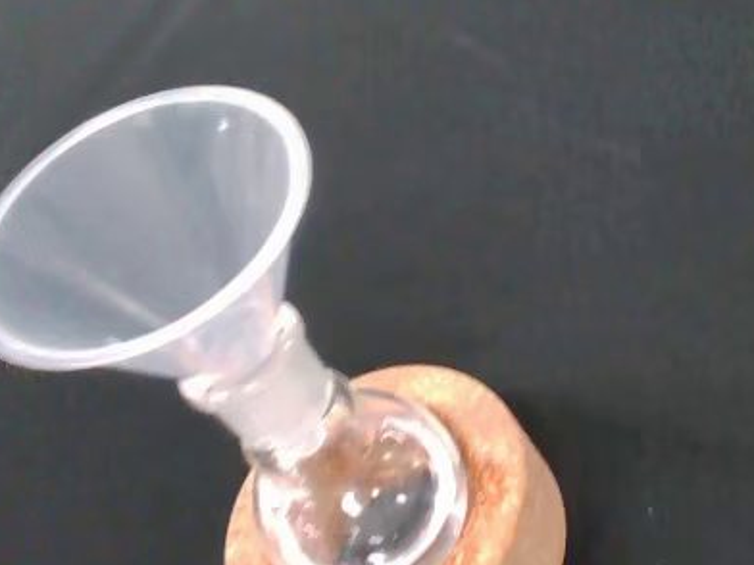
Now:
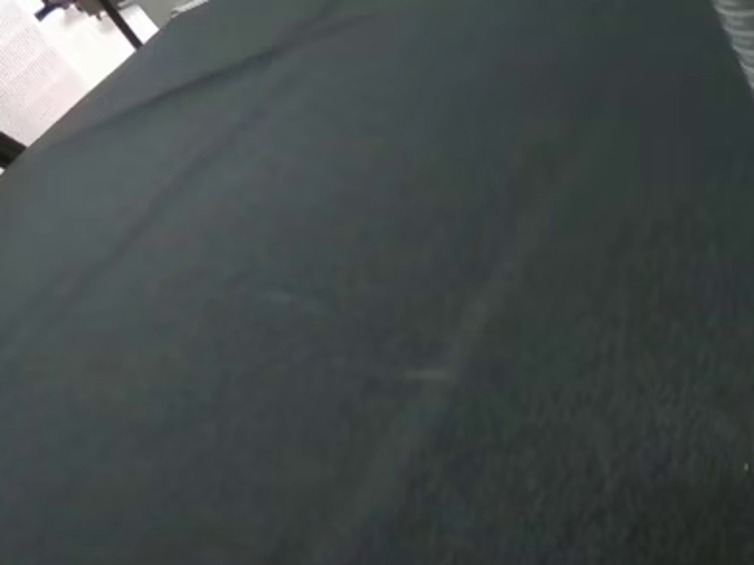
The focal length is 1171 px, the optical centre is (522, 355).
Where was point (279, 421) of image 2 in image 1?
[491, 158]
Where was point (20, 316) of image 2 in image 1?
out of view
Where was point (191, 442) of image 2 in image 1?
[411, 159]
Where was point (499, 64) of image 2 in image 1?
out of view
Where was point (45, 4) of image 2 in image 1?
out of view
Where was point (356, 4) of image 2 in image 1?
out of view
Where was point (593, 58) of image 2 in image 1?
out of view
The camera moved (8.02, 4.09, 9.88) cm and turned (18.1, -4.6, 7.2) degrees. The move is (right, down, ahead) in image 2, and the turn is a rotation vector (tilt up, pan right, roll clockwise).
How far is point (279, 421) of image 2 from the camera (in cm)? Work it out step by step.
In image 1: (491, 158)
Lens distortion: small
Without the rotation = (491, 158) rotated by (-18.1, 4.6, -7.2) degrees = (585, 530)
Shift in x = 585 - 279 = 306 px
Pixels from centre = 585 - 522 = 63 px
Depth = (focal length · move right - pixels from centre · move ahead) / shift = (1171 · 8.02 - 63 · 9.88) / 306 = (9391.42 - 622.44) / 306 = 8768.98 / 306 = 28.7 cm
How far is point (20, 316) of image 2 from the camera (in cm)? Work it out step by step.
In image 1: out of view, so can't triangulate
Depth by eye ≈ 46.5 cm
